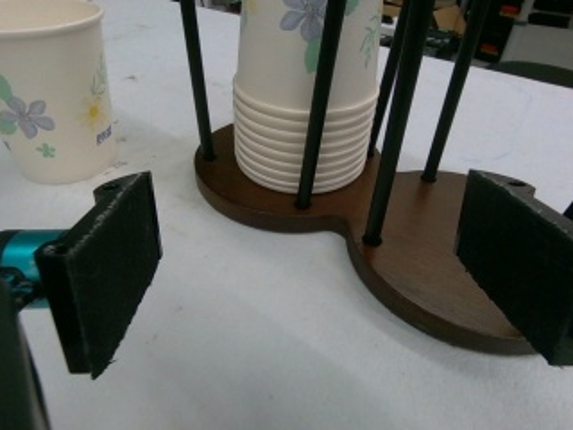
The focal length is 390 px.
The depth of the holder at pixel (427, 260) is 0.16 m.
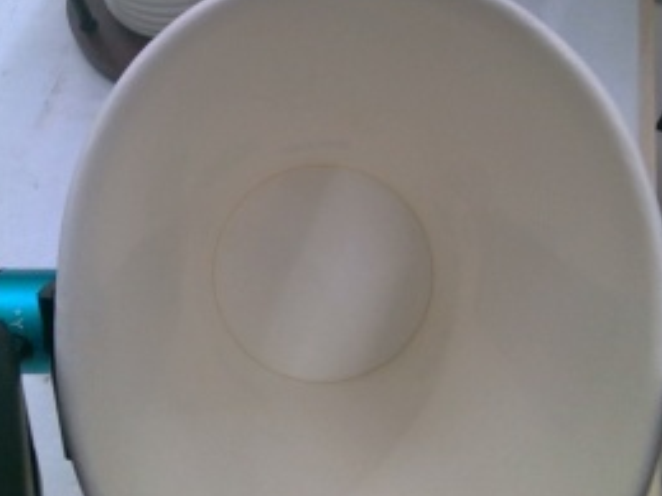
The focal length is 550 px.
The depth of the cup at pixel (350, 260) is 0.11 m.
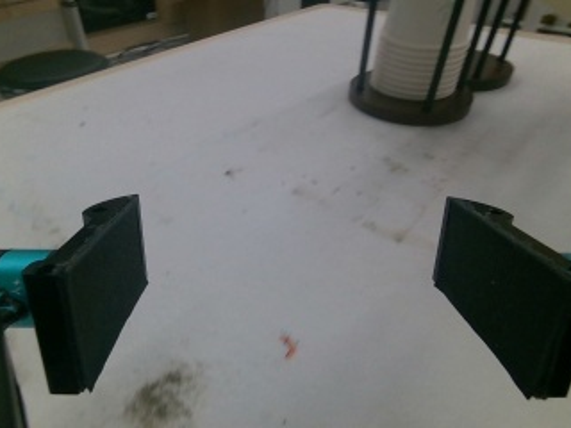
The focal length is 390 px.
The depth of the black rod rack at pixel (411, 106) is 0.33 m.
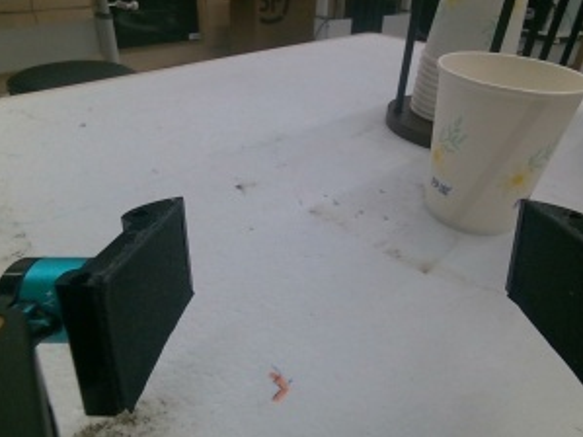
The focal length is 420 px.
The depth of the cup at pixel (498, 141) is 0.19 m.
